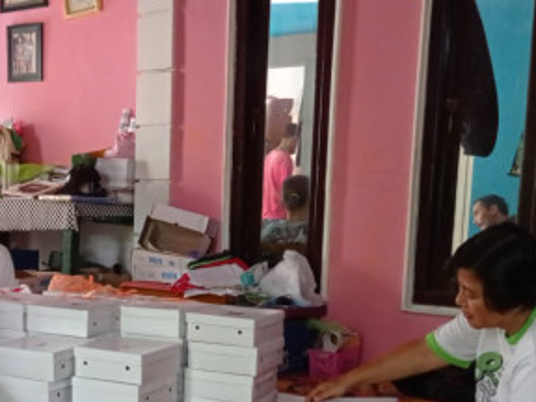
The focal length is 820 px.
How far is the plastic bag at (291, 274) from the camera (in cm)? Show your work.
Edges: (258, 285), (316, 285)
Physical span: about 28.9 cm
Span in pixels = 316 - 258 = 58 px
Depth = focal length * physical span / span in pixels = 820 * 28.9 / 58 = 408.6 cm
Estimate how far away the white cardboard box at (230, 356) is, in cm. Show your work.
Edges: (187, 361), (282, 356)
Physical span: about 29.2 cm
Span in pixels = sqrt((282 - 187)^2 + (361 - 356)^2) = 95 px
Depth = focal length * physical span / span in pixels = 820 * 29.2 / 95 = 252.0 cm
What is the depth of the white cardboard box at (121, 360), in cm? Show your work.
Edges: (74, 356), (181, 365)
Physical span: about 30.9 cm
Span in pixels = sqrt((181 - 74)^2 + (365 - 356)^2) = 107 px
Depth = focal length * physical span / span in pixels = 820 * 30.9 / 107 = 236.8 cm
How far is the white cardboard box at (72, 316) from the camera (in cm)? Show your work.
Edges: (26, 316), (118, 320)
Physical span: about 29.2 cm
Span in pixels = sqrt((118 - 26)^2 + (320 - 316)^2) = 92 px
Depth = focal length * physical span / span in pixels = 820 * 29.2 / 92 = 260.3 cm
